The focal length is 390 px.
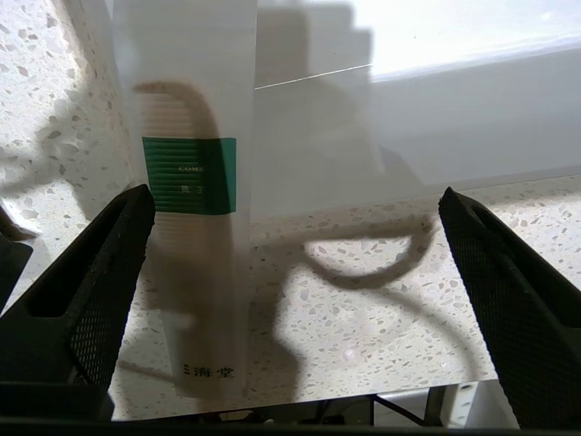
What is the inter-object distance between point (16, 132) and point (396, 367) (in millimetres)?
207

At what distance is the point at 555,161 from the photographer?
0.172 metres

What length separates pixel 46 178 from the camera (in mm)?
127

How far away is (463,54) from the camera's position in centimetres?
22.2

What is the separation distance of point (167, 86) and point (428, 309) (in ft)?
0.498

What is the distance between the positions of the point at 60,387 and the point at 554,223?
0.179 meters

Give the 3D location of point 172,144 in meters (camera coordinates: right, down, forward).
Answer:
(-0.038, -0.023, 0.124)

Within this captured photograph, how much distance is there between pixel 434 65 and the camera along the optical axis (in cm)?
22.3

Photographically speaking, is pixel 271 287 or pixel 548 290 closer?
pixel 548 290

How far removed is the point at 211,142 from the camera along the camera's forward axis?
12.5cm

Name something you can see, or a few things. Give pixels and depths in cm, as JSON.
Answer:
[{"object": "green label", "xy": [188, 176], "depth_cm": 13.1}, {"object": "translucent wrapper", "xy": [193, 273], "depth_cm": 15.6}]

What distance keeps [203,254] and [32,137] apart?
0.069 m

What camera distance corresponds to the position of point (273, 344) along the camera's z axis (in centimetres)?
19.4

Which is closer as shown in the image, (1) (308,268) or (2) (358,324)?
(1) (308,268)

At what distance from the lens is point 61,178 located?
128 millimetres

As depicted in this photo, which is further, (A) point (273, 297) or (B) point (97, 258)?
(A) point (273, 297)

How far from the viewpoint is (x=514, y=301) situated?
0.097m

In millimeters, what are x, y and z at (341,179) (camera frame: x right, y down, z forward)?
(22, -16, 171)
